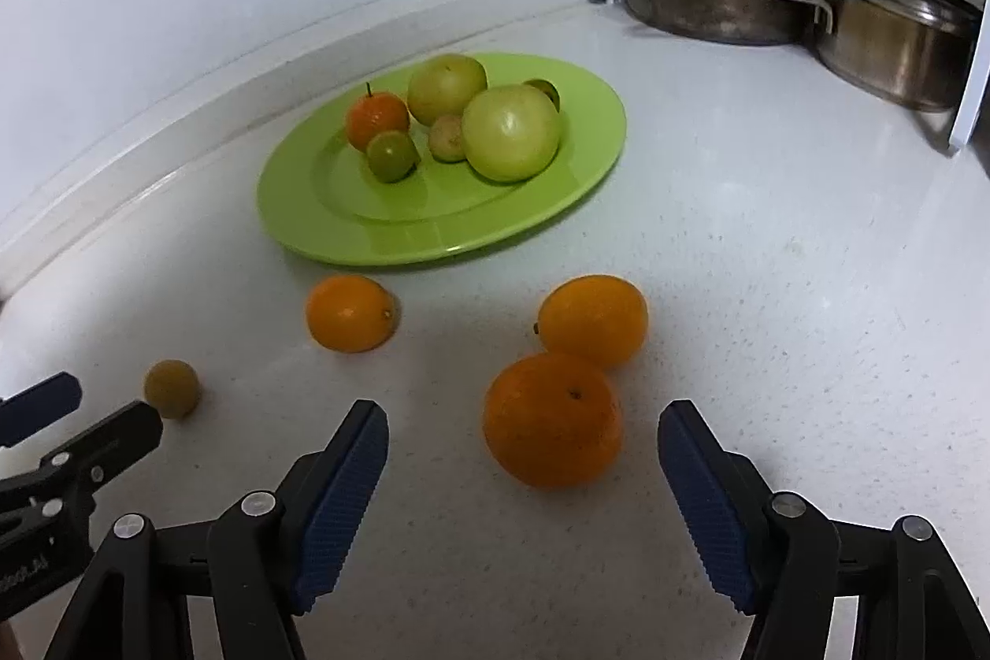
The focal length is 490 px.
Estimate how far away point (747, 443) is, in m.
0.143
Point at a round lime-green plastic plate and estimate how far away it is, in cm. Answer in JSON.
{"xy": [320, 204], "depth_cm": 24.8}
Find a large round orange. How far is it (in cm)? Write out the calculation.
Position in the image: (553, 413)
Opposite edges: (484, 437), (618, 404)
Span in pixels = √((618 − 484)² + (437 − 404)²) = 138 px
Actual span ≈ 3.9 cm
Distance from the camera = focal length × actual span / span in pixels = 490 × 3.9 / 138 = 13.8 cm
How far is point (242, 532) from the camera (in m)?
0.061
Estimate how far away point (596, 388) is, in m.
0.132
